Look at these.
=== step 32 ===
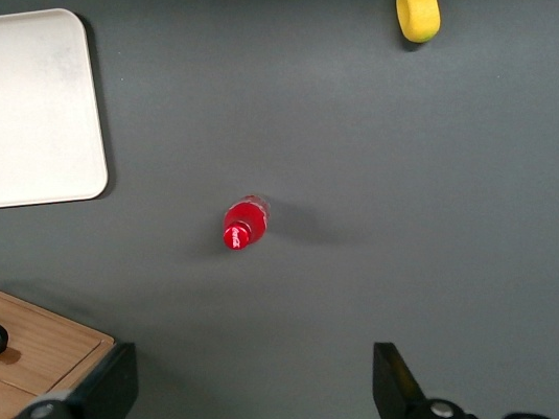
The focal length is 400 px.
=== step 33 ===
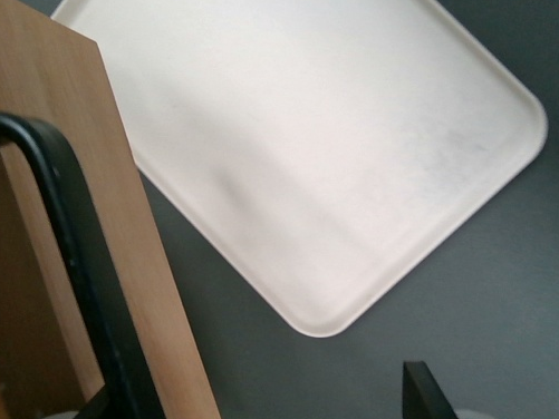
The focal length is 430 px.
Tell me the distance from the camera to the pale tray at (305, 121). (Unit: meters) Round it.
0.37 m

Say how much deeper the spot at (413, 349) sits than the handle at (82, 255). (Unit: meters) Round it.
0.25 m

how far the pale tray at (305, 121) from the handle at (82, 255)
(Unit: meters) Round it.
0.28 m

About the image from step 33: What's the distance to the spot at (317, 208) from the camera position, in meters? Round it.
0.37 m

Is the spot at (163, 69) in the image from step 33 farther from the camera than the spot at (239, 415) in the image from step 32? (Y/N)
N

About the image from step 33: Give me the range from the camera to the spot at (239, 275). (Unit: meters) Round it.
0.40 m

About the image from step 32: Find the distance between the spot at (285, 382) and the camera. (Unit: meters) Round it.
0.64 m

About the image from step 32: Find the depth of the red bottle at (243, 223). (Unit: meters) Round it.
0.42 m

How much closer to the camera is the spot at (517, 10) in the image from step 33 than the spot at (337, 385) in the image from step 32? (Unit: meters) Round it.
0.31 m

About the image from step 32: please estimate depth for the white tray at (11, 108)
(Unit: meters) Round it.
0.59 m

